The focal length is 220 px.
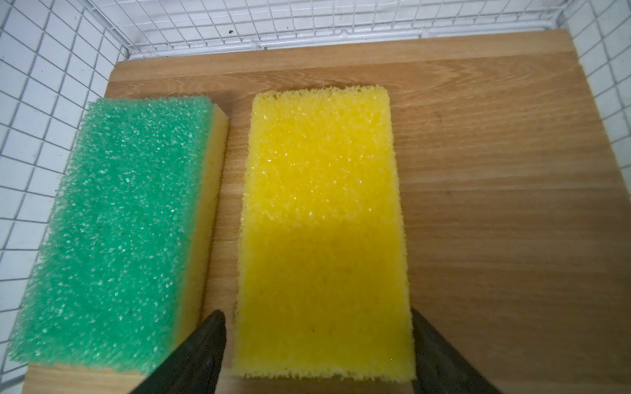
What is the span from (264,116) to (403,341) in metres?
0.11

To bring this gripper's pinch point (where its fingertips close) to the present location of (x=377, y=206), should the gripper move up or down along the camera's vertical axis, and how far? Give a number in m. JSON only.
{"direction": "up", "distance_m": 0.046}

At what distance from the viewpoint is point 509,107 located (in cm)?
12.0

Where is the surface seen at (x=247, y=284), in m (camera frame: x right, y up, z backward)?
(-0.027, -0.034, -0.089)

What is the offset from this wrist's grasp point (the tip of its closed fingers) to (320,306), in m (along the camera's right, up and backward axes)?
(0.003, 0.010, 0.009)

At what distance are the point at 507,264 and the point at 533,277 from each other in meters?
0.01

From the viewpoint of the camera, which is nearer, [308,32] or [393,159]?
[393,159]

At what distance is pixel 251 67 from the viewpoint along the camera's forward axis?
14.2 centimetres

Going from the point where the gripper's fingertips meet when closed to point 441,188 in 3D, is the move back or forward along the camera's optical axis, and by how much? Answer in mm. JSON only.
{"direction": "forward", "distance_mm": 18}

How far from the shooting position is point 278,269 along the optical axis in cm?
9.0

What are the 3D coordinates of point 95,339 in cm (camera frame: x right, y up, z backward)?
(-8.9, -5.5, -8.9)

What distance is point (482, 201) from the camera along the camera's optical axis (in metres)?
0.11

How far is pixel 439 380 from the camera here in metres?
0.07

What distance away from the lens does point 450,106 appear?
4.87 inches

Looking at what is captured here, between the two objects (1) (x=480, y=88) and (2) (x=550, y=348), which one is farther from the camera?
(1) (x=480, y=88)

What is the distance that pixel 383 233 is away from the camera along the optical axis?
0.295 ft

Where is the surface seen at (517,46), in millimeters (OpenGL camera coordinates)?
(119, 81, -130)

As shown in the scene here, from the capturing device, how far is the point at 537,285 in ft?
0.32

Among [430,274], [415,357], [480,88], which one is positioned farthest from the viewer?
[480,88]

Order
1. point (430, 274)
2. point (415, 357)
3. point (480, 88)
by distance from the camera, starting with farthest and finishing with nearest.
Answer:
point (480, 88), point (430, 274), point (415, 357)

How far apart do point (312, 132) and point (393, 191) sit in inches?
1.74

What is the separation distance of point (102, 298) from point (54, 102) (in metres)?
0.10

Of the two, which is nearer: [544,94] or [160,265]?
[160,265]

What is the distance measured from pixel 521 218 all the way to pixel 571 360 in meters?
0.06

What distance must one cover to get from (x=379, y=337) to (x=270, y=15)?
0.579ft

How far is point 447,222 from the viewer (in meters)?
0.11

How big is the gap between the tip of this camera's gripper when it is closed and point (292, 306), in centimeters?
1.5
